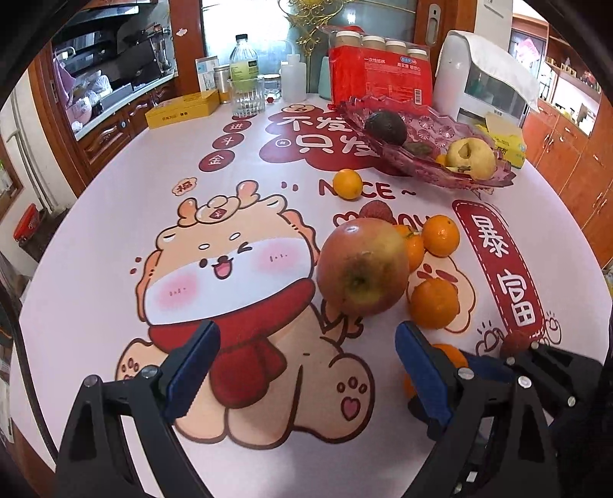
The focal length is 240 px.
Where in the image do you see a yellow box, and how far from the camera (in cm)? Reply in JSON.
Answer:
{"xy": [182, 111], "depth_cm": 42.5}

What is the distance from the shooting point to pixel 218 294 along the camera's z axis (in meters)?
0.18

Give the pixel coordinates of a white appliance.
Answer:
(483, 84)

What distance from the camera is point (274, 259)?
20.6cm

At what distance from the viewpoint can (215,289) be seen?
7.34 inches

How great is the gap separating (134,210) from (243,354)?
0.24 metres

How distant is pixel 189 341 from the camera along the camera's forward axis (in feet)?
0.29

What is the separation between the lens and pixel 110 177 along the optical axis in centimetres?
31.1

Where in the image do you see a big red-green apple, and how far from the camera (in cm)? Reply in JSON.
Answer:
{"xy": [362, 268], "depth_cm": 13.4}

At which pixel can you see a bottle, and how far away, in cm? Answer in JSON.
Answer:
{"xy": [245, 65], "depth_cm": 40.8}

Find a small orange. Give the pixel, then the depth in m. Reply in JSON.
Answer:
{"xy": [347, 184], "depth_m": 0.235}

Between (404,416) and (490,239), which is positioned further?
(490,239)

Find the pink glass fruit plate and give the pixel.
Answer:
(402, 163)

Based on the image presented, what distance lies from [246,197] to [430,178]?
213mm

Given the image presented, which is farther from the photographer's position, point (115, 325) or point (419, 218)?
point (419, 218)

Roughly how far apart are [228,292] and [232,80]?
0.55 m

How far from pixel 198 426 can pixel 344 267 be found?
149 millimetres

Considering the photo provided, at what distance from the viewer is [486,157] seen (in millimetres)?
209

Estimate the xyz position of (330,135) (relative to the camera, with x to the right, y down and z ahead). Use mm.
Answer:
(42, -211, 359)

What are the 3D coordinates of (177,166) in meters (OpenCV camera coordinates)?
(-0.197, -0.144, 0.306)

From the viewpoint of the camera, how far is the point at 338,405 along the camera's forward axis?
13.6 cm

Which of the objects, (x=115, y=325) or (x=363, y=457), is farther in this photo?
(x=115, y=325)

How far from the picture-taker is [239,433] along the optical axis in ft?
0.40
